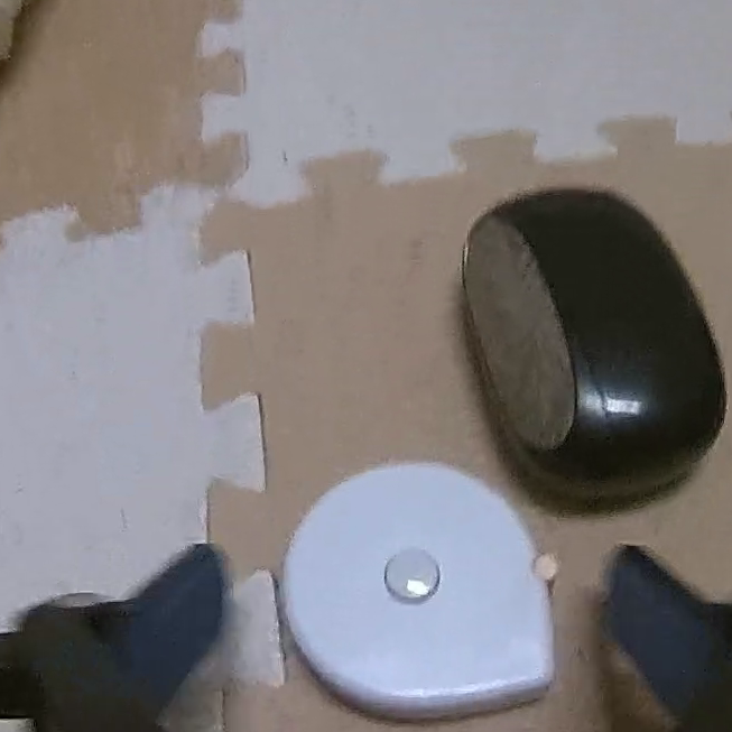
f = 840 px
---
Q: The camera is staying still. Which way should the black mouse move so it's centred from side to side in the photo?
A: left
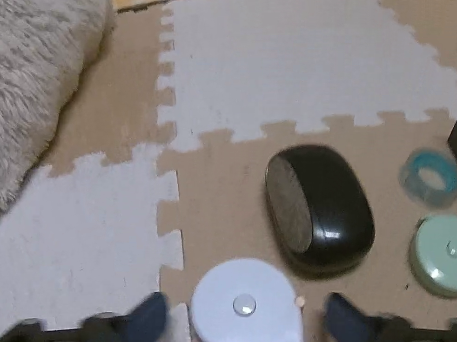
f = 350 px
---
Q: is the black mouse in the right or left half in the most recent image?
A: right
